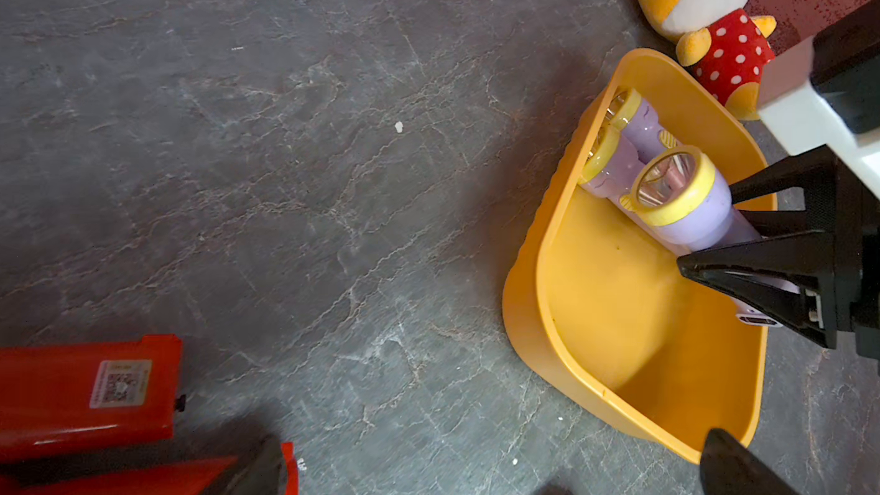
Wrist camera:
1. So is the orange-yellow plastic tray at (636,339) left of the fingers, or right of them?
right
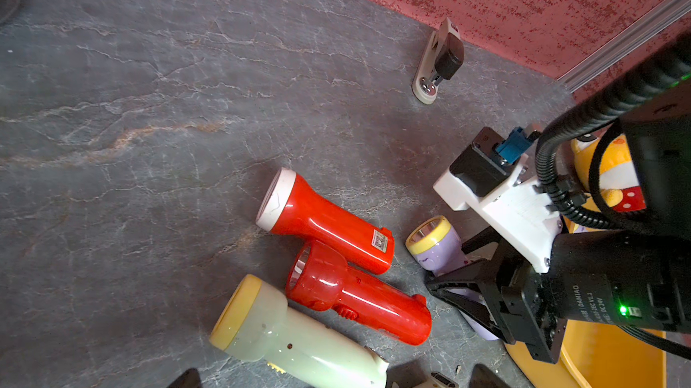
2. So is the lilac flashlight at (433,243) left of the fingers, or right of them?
right
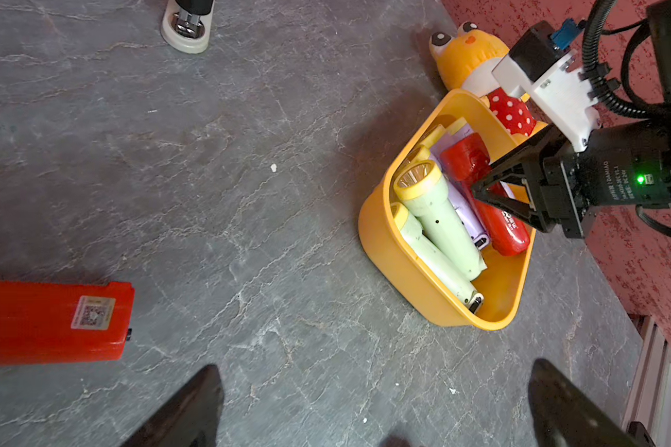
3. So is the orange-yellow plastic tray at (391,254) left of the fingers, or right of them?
right
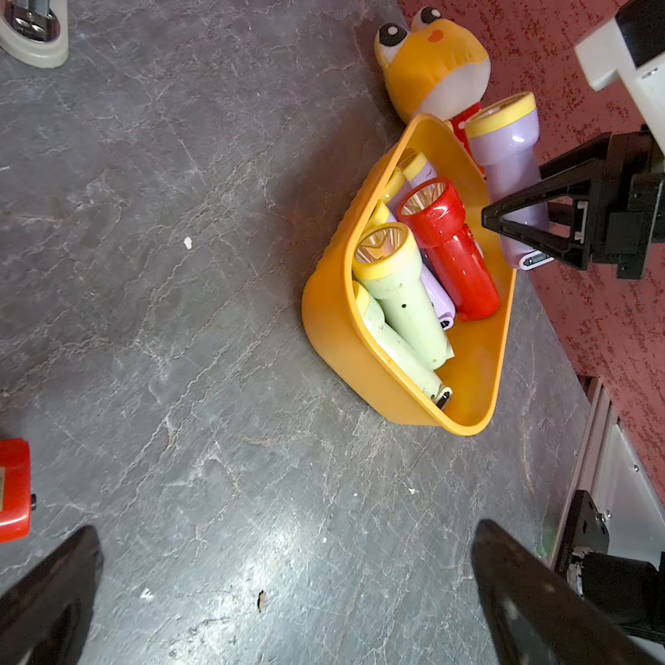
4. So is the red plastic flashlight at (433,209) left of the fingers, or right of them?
right
